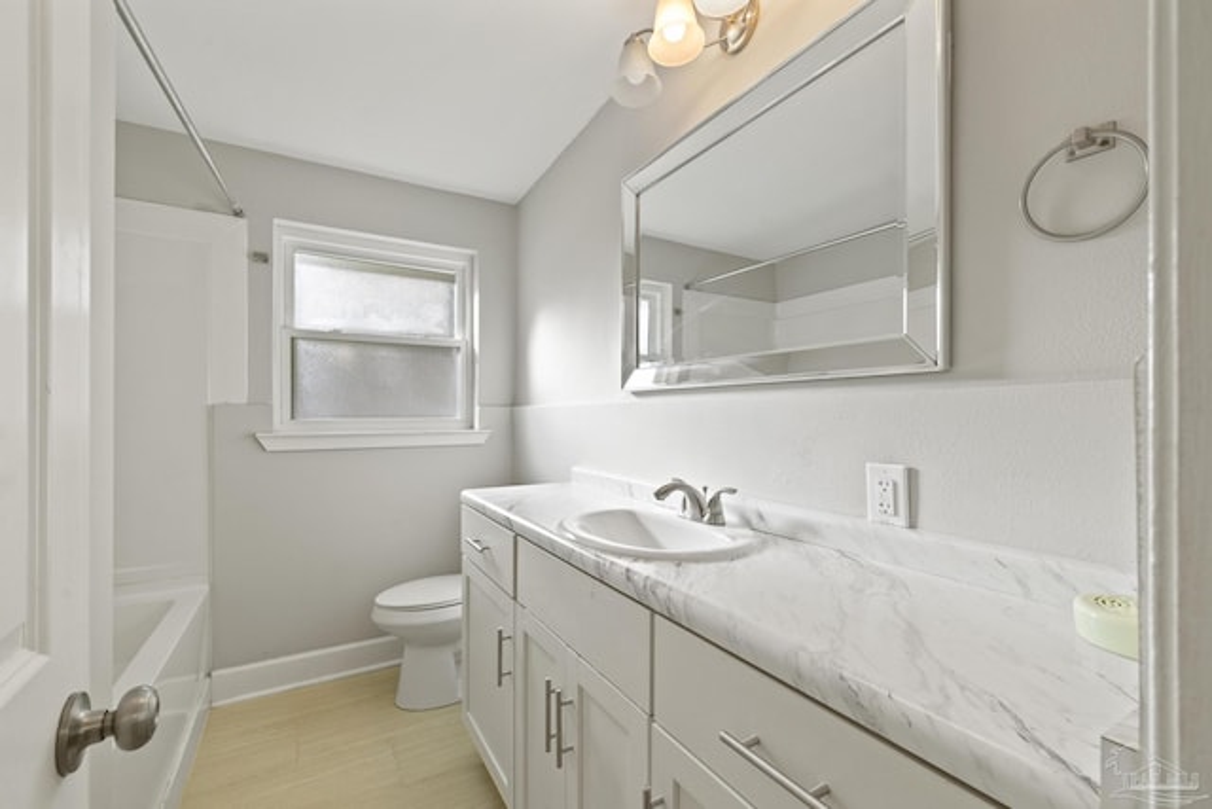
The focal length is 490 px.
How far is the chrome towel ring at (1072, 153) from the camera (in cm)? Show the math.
Edge pixels: (1020, 190), (1149, 190)
Physical span ≈ 18.5 cm
Span in pixels = 1149 - 1020 = 129 px
Distance = focal length × physical span / span in pixels = 490 × 18.5 / 129 = 70.3 cm
